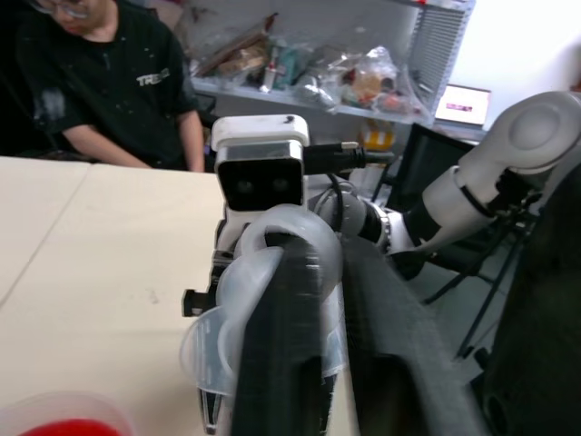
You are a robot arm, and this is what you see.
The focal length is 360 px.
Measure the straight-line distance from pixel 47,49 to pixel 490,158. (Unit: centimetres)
approximately 98.4 centimetres
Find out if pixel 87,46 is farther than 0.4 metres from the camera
yep
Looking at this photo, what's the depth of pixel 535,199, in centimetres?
approximately 28.1 centimetres
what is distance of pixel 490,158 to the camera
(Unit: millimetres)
approximately 289 millimetres
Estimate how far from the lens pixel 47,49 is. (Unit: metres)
approximately 0.835 metres
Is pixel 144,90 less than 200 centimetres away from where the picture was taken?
yep
